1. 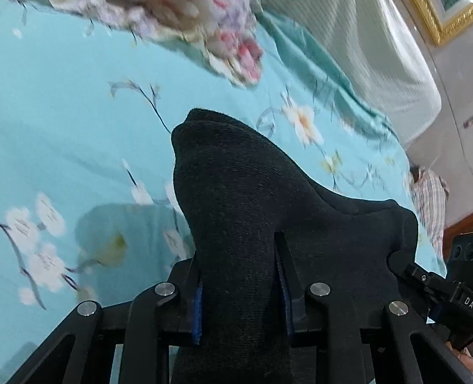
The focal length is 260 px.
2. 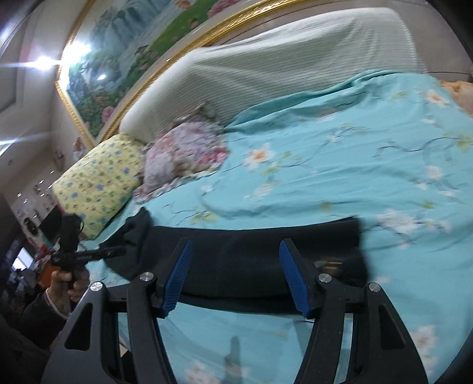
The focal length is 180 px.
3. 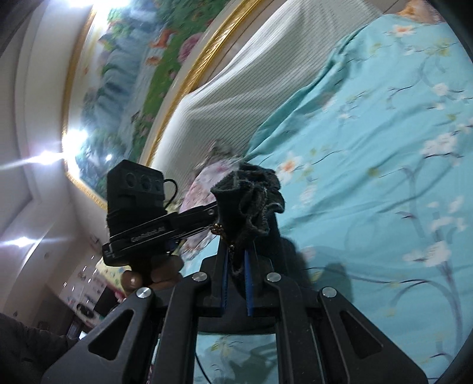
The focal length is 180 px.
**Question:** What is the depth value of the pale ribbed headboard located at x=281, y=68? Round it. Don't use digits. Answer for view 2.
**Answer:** Forty-eight centimetres.

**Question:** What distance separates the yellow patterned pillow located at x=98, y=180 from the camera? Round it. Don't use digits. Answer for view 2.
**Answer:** Sixty-seven centimetres.

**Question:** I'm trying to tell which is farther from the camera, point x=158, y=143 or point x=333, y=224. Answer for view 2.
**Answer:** Point x=158, y=143.

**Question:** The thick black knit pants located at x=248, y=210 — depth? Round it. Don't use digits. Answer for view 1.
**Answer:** Eleven centimetres.

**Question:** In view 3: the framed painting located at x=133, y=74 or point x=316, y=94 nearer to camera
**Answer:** Point x=316, y=94.

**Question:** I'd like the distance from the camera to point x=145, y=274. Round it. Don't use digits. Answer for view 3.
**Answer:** Sixteen centimetres.

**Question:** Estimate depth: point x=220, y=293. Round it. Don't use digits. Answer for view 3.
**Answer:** Seven centimetres.

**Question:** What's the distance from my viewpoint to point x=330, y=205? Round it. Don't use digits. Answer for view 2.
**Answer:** Twenty-two centimetres.

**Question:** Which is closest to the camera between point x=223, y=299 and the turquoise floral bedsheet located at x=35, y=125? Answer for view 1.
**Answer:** Point x=223, y=299.

